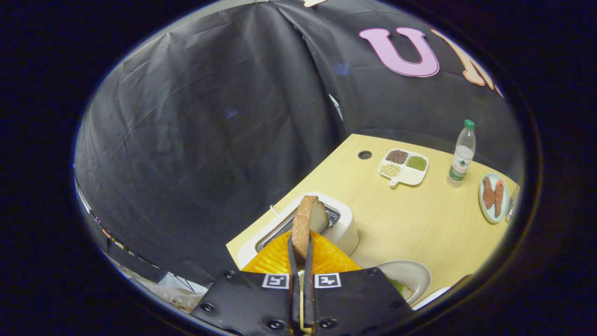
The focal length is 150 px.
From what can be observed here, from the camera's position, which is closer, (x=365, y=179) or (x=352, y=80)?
(x=365, y=179)

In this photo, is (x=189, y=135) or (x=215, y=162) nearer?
(x=189, y=135)

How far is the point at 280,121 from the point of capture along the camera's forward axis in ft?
2.30

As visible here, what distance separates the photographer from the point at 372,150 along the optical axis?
0.56 m

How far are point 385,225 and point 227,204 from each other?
0.68 m

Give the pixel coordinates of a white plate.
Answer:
(413, 275)

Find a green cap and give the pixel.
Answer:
[469,125]

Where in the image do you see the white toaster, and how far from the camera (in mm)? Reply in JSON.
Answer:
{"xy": [343, 233], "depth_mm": 199}

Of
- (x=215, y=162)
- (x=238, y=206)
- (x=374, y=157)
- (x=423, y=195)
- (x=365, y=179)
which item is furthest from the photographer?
(x=238, y=206)

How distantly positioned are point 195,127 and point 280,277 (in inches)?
26.80

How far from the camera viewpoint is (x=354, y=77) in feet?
1.77

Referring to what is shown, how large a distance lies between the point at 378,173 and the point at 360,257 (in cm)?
30.8

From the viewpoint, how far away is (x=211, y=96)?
0.49 m

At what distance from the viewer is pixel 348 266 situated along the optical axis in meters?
0.08

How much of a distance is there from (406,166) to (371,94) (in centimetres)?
41.0

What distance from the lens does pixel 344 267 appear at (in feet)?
0.26

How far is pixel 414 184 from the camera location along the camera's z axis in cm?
35.4

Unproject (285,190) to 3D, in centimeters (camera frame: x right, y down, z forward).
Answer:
(-9.7, 10.5, 82.9)

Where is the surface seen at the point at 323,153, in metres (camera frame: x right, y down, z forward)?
(0.114, -0.131, 0.835)

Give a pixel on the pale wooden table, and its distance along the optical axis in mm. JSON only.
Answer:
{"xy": [410, 219], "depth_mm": 299}

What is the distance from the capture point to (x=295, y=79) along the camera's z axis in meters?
0.63
